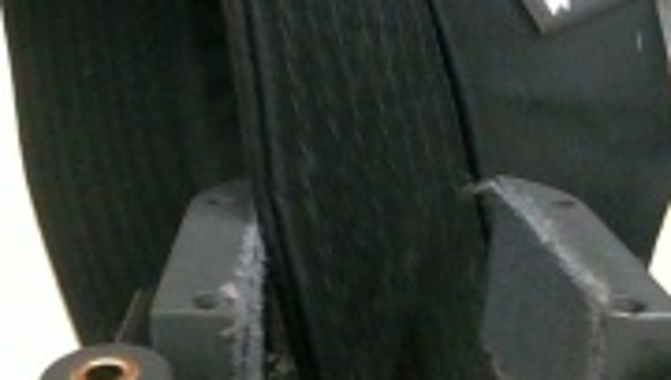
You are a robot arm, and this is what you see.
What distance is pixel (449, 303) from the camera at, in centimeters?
12.3 cm.
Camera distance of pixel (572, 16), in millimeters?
207 mm.
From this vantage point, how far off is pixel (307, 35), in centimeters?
10.0 cm.
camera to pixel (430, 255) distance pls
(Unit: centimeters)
12.0 cm.
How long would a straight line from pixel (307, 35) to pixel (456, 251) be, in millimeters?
46 mm.
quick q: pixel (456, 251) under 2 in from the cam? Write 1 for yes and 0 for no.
0
